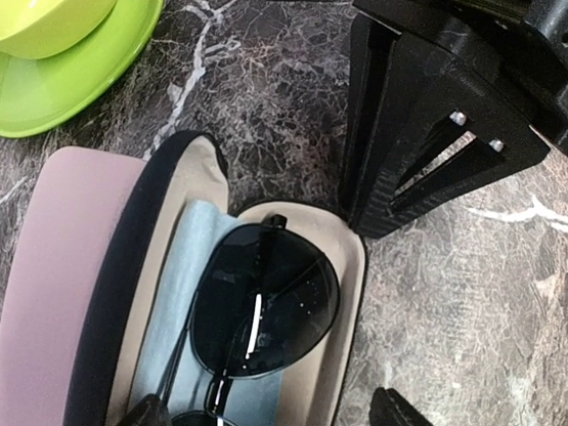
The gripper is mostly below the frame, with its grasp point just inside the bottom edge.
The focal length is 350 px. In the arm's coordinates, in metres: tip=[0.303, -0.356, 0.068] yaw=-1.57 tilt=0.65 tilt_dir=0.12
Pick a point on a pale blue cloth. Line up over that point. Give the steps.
Pale blue cloth: at (203, 227)
Spot straight below the gripper: (280, 380)
Gap right in the image ~ -0.023 m
Gap up in the image ~ 0.056 m
Image right, in the arm's axes = (cos(yaw), sin(yaw)) = (cos(-1.57), sin(-1.57)) = (0.001, -1.000)
Image up, in the arm's axes = (-sin(yaw), cos(yaw)) = (1.000, 0.001)
Move = gap right * image right + gap up * image up = -0.023 * (0.001, -1.000) + 0.056 * (1.000, 0.001) = (0.056, 0.023) m
New position = tip + move = (0.303, -0.356) + (0.056, 0.023) = (0.359, -0.333) m
Length of the move = sqrt(0.056**2 + 0.023**2) = 0.061 m
Lined up before moving (within 0.02 m)? 0.061 >= 0.02, so no
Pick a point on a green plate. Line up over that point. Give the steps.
Green plate: at (28, 97)
Spot straight below the gripper: (280, 380)
Gap right in the image ~ -0.159 m
Gap up in the image ~ 0.155 m
Image right, in the arm's axes = (cos(yaw), sin(yaw)) = (cos(-1.57), sin(-1.57)) = (0.001, -1.000)
Image up, in the arm's axes = (-sin(yaw), cos(yaw)) = (1.000, 0.001)
Move = gap right * image right + gap up * image up = -0.159 * (0.001, -1.000) + 0.155 * (1.000, 0.001) = (0.155, 0.159) m
New position = tip + move = (0.303, -0.356) + (0.155, 0.159) = (0.458, -0.197) m
Length of the move = sqrt(0.155**2 + 0.159**2) = 0.222 m
Lined up before moving (within 0.02 m)? 0.222 >= 0.02, so no
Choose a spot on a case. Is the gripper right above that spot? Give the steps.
Case: at (104, 210)
Spot straight below the gripper: (280, 380)
Gap right in the image ~ -0.069 m
Gap up in the image ~ 0.068 m
Image right, in the arm's axes = (cos(yaw), sin(yaw)) = (cos(-1.57), sin(-1.57)) = (0.001, -1.000)
Image up, in the arm's axes = (-sin(yaw), cos(yaw)) = (1.000, 0.001)
Move = gap right * image right + gap up * image up = -0.069 * (0.001, -1.000) + 0.068 * (1.000, 0.001) = (0.068, 0.069) m
New position = tip + move = (0.303, -0.356) + (0.068, 0.069) = (0.371, -0.287) m
Length of the move = sqrt(0.068**2 + 0.069**2) = 0.097 m
Lined up (within 0.02 m)? 0.097 >= 0.02, so no
